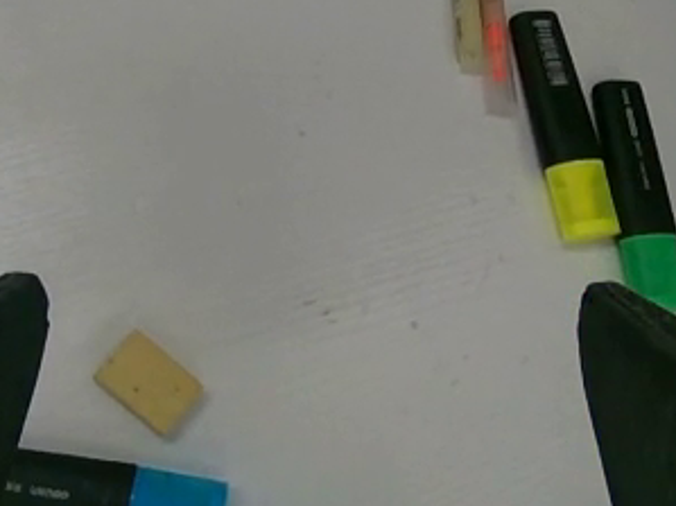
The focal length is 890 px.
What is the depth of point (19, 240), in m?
0.32
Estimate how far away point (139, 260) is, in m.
0.33
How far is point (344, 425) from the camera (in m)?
0.33
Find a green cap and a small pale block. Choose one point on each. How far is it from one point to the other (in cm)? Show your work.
Green cap: at (652, 260), depth ≈ 36.4 cm
Small pale block: at (139, 373), depth ≈ 30.3 cm
Gap across the image ≈ 20.1 cm
Depth gap = 36.4 − 30.3 = 6.1 cm
Total distance = √(gap across the image² + depth gap²) = √(20.1² + 6.1²) = 21.0 cm
